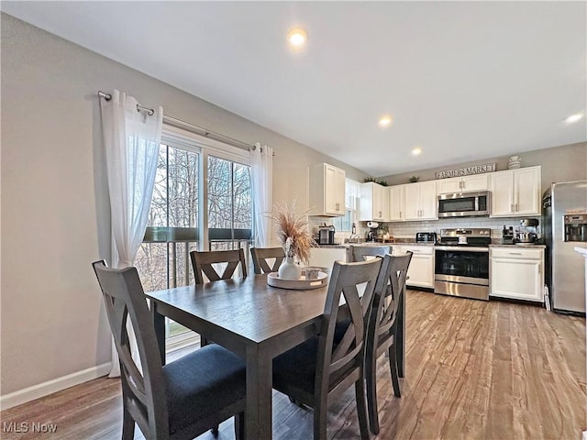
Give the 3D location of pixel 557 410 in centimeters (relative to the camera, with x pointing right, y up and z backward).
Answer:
(165, -119, -161)

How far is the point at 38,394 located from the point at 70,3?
101 inches

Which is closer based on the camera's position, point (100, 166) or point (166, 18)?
point (166, 18)

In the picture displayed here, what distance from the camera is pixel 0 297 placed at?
1.63 meters

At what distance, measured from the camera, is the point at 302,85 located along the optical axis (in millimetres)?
2449

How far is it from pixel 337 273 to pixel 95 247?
1.96m

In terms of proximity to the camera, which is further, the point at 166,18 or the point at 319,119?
the point at 319,119

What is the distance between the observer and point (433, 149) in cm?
425

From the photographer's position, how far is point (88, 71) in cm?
199

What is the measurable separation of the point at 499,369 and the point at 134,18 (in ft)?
12.3

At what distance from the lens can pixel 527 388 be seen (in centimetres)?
184

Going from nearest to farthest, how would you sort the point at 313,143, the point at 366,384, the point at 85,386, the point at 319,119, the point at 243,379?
the point at 243,379
the point at 366,384
the point at 85,386
the point at 319,119
the point at 313,143

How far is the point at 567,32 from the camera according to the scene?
5.85 feet

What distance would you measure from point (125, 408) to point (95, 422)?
2.27 ft

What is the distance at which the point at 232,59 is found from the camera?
6.81 feet

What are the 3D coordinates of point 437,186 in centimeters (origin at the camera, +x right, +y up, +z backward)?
(282, 66, -504)

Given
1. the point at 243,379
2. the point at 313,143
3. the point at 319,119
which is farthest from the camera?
the point at 313,143

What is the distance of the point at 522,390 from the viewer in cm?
181

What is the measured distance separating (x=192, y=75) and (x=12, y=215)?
1694 millimetres

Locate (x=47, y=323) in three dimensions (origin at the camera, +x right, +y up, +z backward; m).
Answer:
(-1.72, -0.72, -1.79)

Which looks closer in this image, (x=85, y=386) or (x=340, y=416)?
(x=340, y=416)

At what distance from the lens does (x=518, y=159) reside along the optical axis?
4375 millimetres

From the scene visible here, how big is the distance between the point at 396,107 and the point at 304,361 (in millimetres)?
2733
